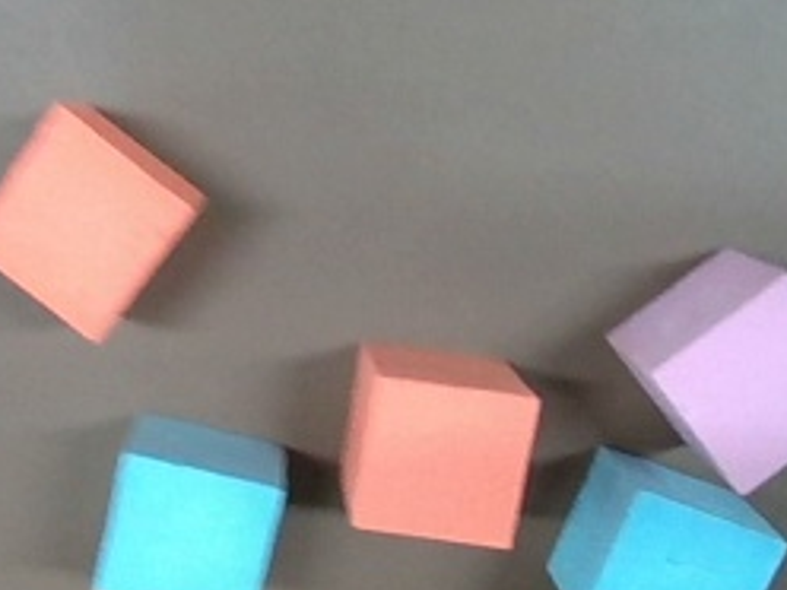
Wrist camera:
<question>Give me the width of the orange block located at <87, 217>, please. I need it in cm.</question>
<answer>6.2 cm.</answer>
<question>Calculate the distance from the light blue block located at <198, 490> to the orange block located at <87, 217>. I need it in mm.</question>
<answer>109 mm.</answer>
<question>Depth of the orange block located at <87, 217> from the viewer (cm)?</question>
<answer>43.9 cm.</answer>
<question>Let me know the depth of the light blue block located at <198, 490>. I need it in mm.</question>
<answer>462 mm.</answer>
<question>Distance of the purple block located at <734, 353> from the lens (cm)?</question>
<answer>43.8 cm.</answer>
